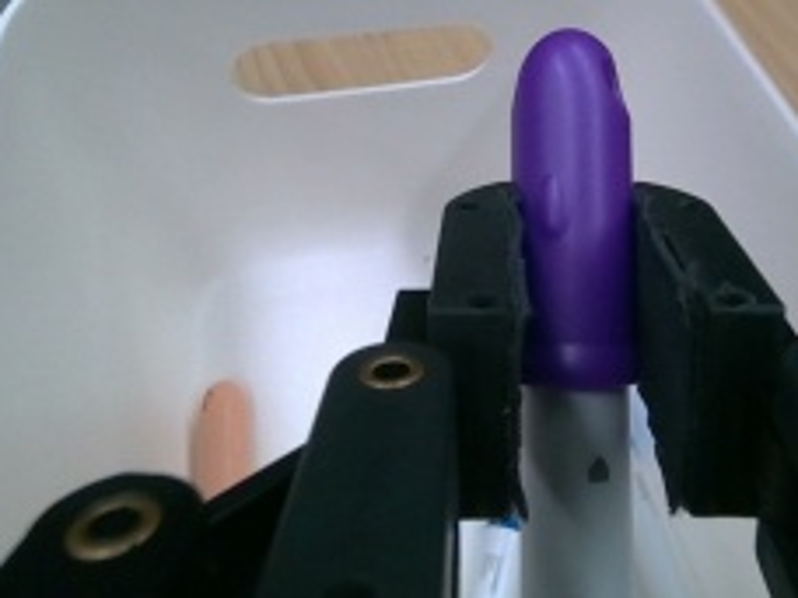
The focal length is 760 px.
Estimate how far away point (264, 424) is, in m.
0.26
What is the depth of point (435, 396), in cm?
6.4
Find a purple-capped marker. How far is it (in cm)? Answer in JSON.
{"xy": [568, 117], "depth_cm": 10.2}
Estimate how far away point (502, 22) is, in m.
0.24
